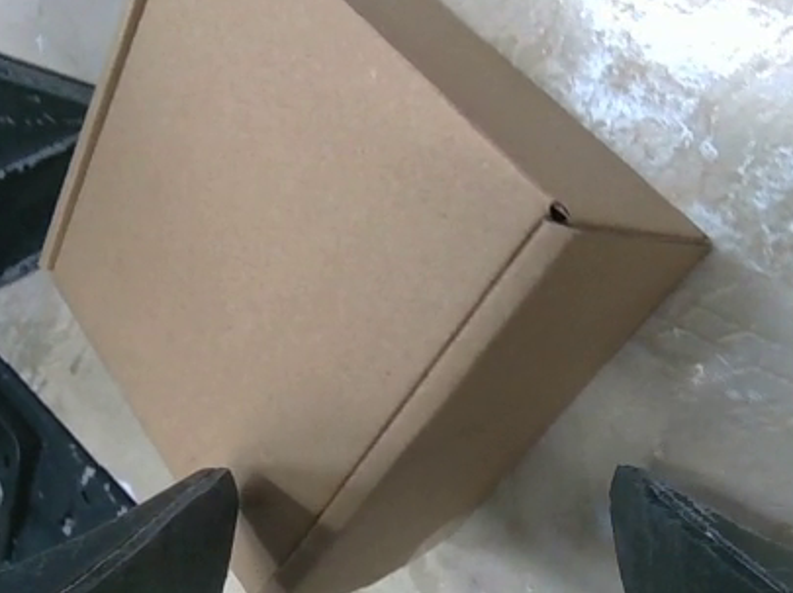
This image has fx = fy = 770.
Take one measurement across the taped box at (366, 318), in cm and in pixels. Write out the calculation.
True size ≈ 12.2 cm
Endpoints: (102, 80), (519, 456)
Size in the image = √((519 − 102)² + (456 − 80)²) = 561 px
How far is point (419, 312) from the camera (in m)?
0.119
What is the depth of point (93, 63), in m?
0.287
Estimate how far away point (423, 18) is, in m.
0.154
